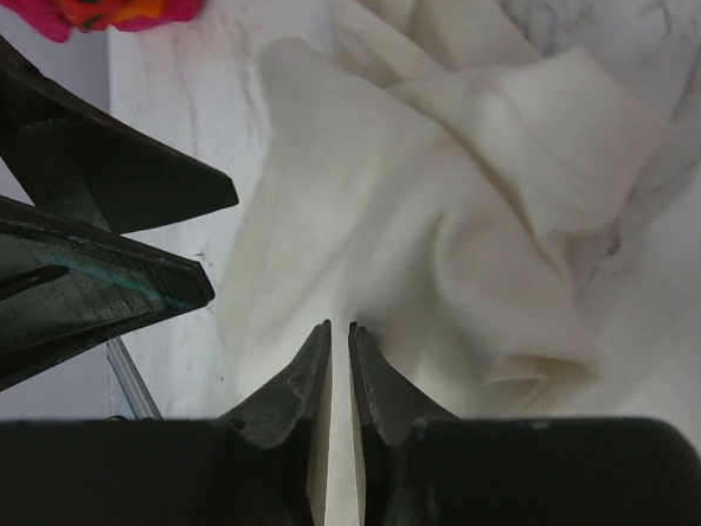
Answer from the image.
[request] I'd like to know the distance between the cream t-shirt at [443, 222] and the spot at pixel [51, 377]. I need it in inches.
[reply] As the crow flies, the cream t-shirt at [443, 222] to the spot at pixel [51, 377] is 33 in.
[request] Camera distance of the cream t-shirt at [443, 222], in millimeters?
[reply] The estimated depth of the cream t-shirt at [443, 222] from the camera is 135 mm.
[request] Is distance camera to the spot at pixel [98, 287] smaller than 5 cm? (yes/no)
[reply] no
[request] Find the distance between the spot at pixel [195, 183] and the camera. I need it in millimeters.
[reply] In camera coordinates, the spot at pixel [195, 183] has a depth of 180 mm.
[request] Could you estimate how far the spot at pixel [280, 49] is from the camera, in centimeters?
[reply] Seen from the camera, the spot at pixel [280, 49] lies at a depth of 20 cm.
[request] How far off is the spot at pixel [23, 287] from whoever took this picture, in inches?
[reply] From where the picture was taken, the spot at pixel [23, 287] is about 5 in away.
